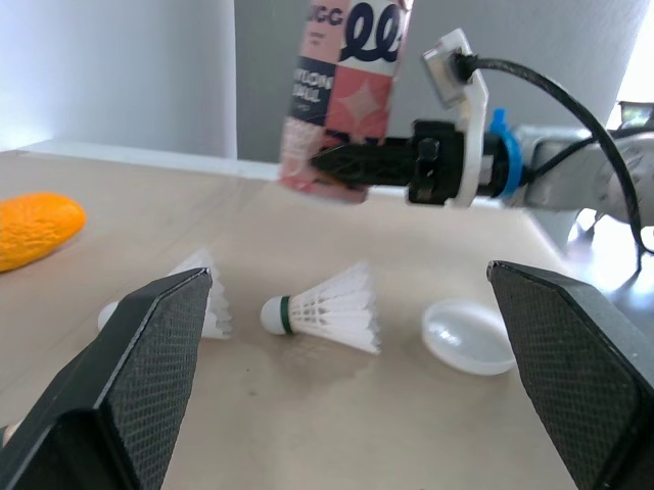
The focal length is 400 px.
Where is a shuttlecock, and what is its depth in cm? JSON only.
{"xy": [337, 311], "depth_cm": 27.6}
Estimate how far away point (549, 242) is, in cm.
45.7
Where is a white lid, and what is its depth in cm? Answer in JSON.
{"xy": [464, 334], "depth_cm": 28.9}
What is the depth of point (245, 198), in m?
0.538
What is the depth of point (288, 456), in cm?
20.1
